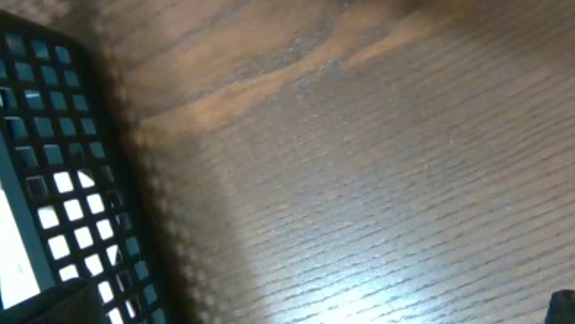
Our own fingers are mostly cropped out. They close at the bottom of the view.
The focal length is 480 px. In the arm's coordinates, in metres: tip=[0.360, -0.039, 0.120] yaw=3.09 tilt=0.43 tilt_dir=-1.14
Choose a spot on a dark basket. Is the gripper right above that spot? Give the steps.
Dark basket: pixel (63, 177)
Spot straight below the gripper: (378, 208)
Error right in the picture ≈ -0.130 m
Error up in the picture ≈ 0.016 m
Picture right, in the arm's axes = (cos(yaw), sin(yaw)) = (cos(3.09), sin(3.09)) = (-0.999, 0.052)
Picture up, in the arm's axes = (-sin(yaw), cos(yaw)) = (-0.052, -0.999)
Move = error right × picture right + error up × picture up = -0.130 × (-0.999, 0.052) + 0.016 × (-0.052, -0.999) = (0.129, -0.023) m
Target = tip + move = (0.360, -0.039) + (0.129, -0.023) = (0.489, -0.062) m
Distance to move = √(0.129² + (-0.023)²) = 0.131 m
Lined up (within 0.02 m)? 0.131 ≥ 0.02, so no
